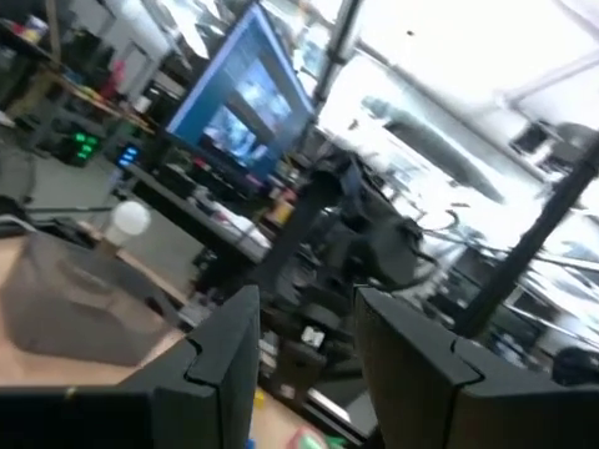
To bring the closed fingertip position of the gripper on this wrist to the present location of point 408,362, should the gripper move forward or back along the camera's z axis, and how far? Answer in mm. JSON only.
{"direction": "back", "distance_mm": 35}

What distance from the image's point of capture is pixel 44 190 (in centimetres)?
325.5

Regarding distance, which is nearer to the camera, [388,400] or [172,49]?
[388,400]

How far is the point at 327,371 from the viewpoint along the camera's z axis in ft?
1.506

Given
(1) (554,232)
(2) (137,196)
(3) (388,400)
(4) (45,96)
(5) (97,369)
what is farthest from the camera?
(4) (45,96)

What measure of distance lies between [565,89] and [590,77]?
231 mm

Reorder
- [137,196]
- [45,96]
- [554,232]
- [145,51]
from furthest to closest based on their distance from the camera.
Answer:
[145,51]
[45,96]
[137,196]
[554,232]

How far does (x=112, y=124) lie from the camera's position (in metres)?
4.753

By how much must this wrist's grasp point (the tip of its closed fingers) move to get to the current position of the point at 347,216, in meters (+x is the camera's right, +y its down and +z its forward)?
(0.059, -0.030, 0.413)

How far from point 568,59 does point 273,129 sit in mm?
2836

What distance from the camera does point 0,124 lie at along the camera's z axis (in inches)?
87.32

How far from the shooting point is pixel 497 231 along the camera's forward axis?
4.555 meters

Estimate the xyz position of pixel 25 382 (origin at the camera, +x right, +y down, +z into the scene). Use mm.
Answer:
(-270, 156, 373)

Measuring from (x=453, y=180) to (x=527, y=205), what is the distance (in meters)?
0.756

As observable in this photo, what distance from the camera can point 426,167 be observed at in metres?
4.612

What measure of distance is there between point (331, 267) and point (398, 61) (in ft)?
14.191

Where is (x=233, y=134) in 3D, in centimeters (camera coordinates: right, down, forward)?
(-20.8, -28.4, 126.3)

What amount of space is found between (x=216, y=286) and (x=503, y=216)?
14.088 feet

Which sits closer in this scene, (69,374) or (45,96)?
(69,374)

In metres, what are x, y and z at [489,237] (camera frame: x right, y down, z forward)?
(2.066, 0.145, 4.584)

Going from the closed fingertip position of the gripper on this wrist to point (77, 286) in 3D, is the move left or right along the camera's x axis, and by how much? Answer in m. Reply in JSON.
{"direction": "left", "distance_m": 0.318}

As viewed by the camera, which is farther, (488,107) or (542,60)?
(488,107)

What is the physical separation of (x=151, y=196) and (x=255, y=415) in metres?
0.665

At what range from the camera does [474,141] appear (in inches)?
176.83

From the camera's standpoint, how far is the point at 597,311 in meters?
4.457

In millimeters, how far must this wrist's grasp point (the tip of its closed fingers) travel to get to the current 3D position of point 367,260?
348

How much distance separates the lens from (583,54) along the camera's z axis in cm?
306.8
